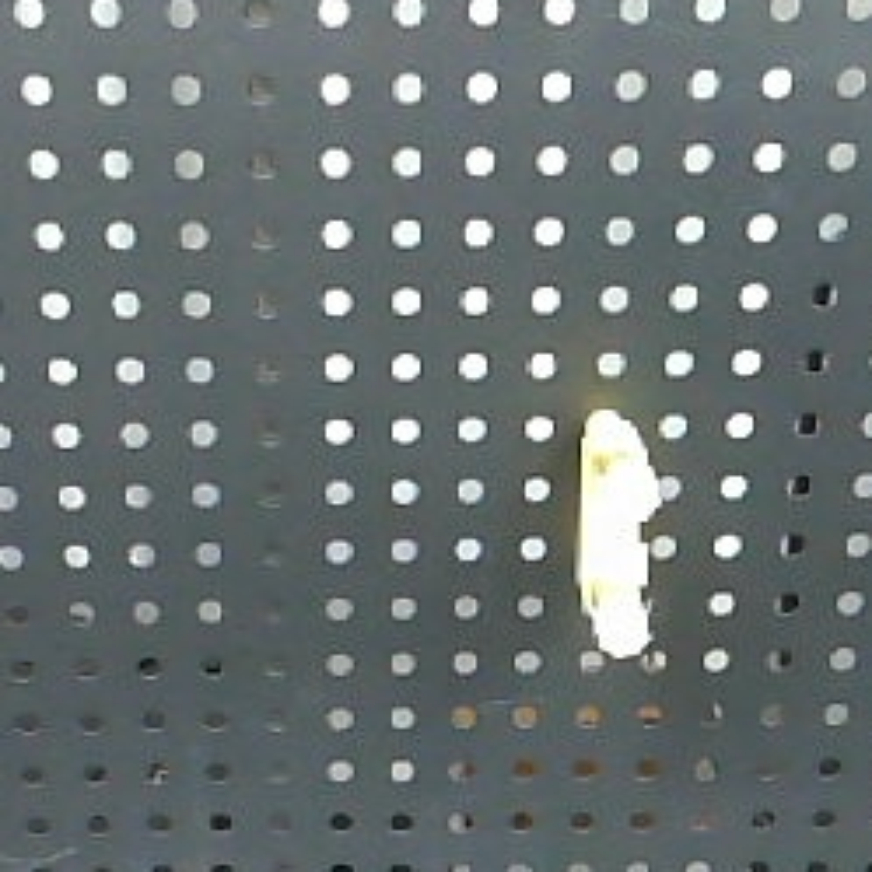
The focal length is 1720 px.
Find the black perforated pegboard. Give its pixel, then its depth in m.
(47, 565), 0.416 m
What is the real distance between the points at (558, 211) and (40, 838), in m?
0.208
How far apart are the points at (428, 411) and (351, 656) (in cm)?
6.7
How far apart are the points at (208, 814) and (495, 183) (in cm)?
17.8
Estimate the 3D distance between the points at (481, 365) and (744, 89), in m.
0.082
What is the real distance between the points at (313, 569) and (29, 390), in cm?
8.0
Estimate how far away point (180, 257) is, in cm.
38.4
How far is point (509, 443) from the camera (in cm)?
40.7
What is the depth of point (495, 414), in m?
0.403
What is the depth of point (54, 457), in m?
0.404
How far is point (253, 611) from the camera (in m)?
0.426
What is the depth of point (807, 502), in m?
0.413
